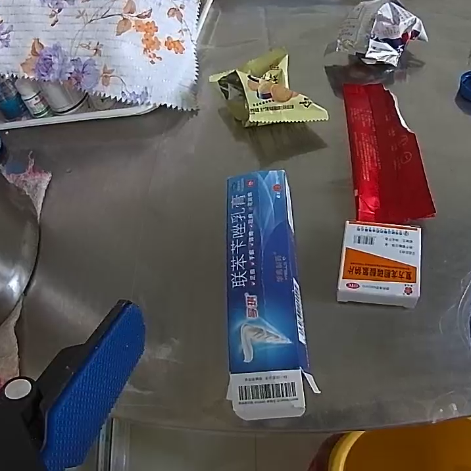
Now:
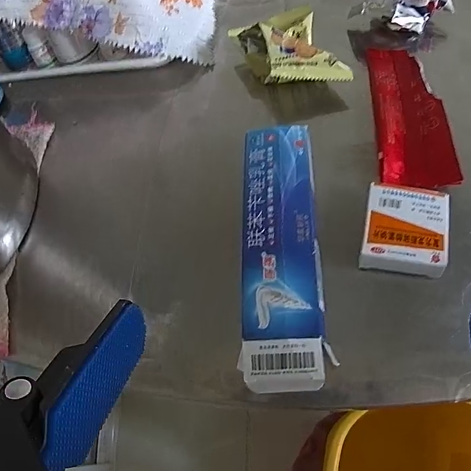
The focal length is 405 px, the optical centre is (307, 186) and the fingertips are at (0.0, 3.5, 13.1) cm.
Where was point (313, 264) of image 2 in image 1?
[292, 301]
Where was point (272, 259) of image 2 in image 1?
[254, 298]
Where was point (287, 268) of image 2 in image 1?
[268, 307]
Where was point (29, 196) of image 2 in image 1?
[31, 242]
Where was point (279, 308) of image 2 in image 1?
[262, 343]
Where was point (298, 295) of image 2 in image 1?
[279, 331]
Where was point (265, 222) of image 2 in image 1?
[247, 264]
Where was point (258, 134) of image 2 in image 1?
[239, 180]
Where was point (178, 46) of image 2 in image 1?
[162, 94]
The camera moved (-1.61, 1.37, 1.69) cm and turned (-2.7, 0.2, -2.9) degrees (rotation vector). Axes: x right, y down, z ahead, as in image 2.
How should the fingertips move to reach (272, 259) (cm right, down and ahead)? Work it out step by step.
In image 1: (254, 298)
Lens distortion: too large to triangulate
Depth ≈ 21.2 cm
Right of the camera = (x - centre x) · depth / focal length = (272 - 307) · 21.2 / 405 = -1.8 cm
Down from the camera = (y - centre y) · depth / focal length = (259 - 186) · 21.2 / 405 = 3.8 cm
Offset = (right, down, depth) - fingertips = (-1.8, 3.8, 21.2) - (0.0, 3.5, 13.1) = (-1.8, 0.3, 8.1) cm
Between the fingers? no
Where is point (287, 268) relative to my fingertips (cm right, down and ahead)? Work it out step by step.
In image 1: (268, 307)
Lens distortion: too large to triangulate
Depth ≈ 20.9 cm
Right of the camera = (x - centre x) · depth / focal length = (287 - 307) · 20.9 / 405 = -1.0 cm
Down from the camera = (y - centre y) · depth / focal length = (268 - 186) · 20.9 / 405 = 4.2 cm
Offset = (right, down, depth) - fingertips = (-1.0, 4.2, 20.9) - (0.0, 3.5, 13.1) = (-1.0, 0.7, 7.8) cm
Between the fingers? no
